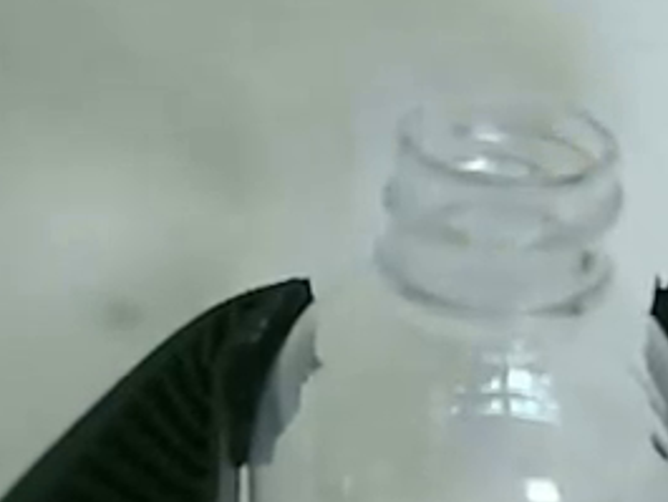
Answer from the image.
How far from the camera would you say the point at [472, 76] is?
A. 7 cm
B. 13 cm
B
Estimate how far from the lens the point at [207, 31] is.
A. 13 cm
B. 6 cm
A
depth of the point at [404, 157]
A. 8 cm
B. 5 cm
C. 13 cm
C
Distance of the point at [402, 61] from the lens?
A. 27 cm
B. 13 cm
B
